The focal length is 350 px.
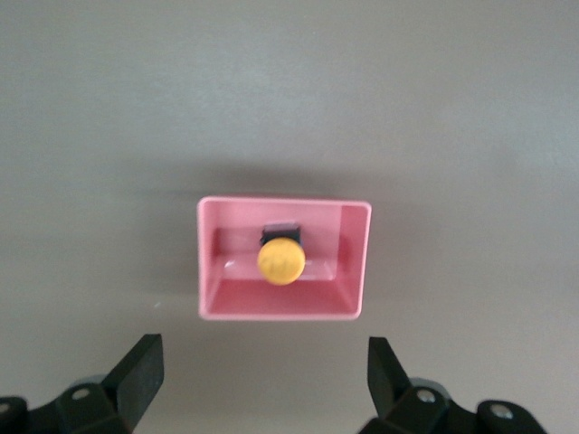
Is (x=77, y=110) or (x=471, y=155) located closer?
(x=77, y=110)

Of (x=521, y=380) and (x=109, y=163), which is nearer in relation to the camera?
(x=109, y=163)

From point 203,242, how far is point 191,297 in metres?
0.111

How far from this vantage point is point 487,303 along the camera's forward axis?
409 millimetres

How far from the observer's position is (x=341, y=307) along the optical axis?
32.9 cm

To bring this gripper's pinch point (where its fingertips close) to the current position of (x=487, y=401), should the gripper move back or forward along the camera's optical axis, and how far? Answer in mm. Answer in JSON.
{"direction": "back", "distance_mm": 62}

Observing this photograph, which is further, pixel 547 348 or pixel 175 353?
pixel 547 348

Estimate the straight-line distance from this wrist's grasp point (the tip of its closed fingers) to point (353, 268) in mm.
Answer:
182

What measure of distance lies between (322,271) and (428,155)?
0.540ft

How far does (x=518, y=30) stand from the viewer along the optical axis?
34.3 centimetres

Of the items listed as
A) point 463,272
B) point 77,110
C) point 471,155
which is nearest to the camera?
point 77,110

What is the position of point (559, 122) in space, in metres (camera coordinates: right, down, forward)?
(0.284, -0.102, 0.368)

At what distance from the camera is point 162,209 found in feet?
1.144

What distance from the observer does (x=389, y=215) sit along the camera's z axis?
0.373m

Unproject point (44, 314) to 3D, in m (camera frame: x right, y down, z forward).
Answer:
(-0.257, 0.100, 0.360)

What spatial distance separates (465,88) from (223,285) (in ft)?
1.037

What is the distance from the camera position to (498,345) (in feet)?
1.390

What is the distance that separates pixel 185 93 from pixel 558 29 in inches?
14.68

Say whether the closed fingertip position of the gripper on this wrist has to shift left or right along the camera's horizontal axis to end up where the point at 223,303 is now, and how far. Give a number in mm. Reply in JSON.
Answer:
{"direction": "left", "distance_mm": 53}

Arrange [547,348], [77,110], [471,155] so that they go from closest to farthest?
1. [77,110]
2. [471,155]
3. [547,348]

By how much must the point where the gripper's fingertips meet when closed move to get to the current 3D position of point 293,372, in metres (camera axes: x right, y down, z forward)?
(0.013, 0.120, 0.240)

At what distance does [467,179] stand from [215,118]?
26.8 cm

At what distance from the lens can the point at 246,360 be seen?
0.395m

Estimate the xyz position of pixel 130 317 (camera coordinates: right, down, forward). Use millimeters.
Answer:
(-171, 106, 371)

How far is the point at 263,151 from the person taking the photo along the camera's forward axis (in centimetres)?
34.6

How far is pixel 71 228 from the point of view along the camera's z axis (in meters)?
0.344
